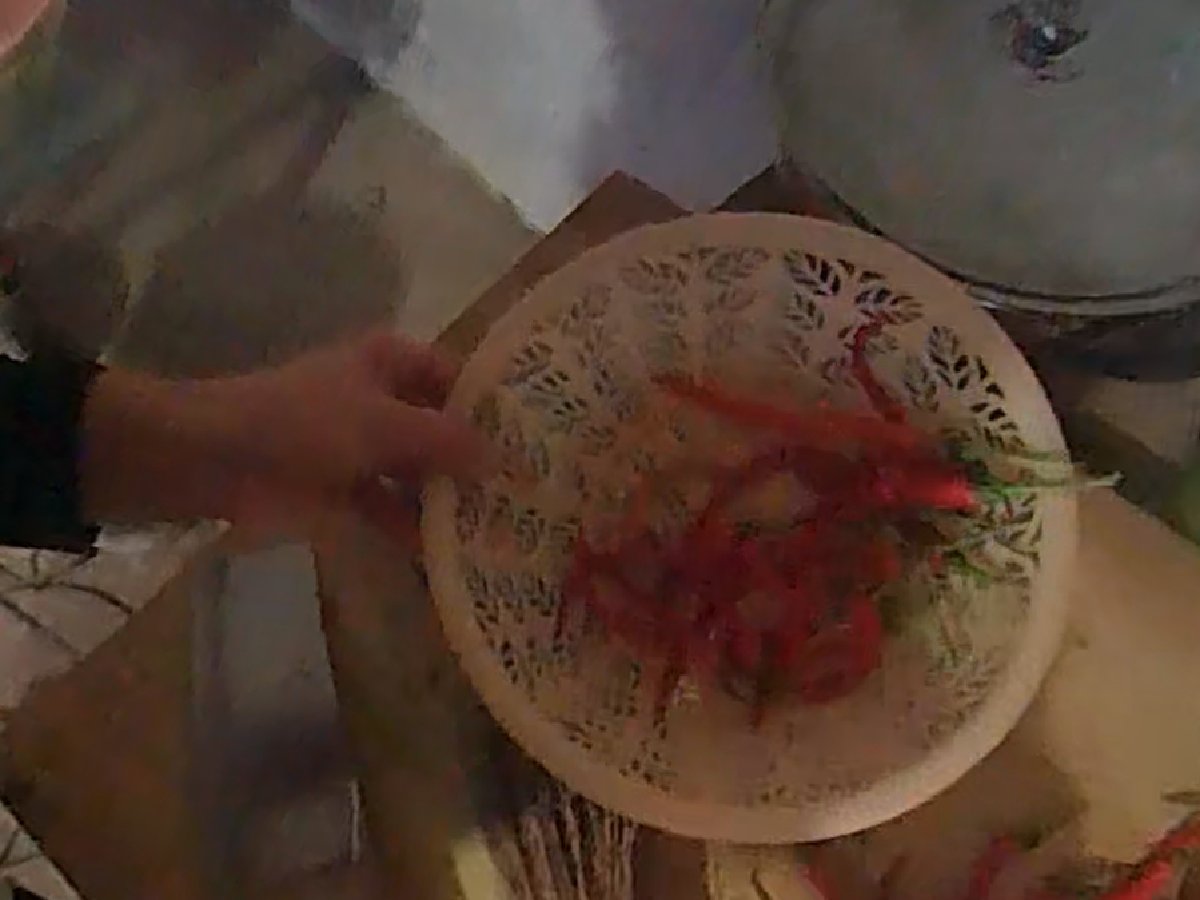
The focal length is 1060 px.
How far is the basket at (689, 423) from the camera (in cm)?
47.9
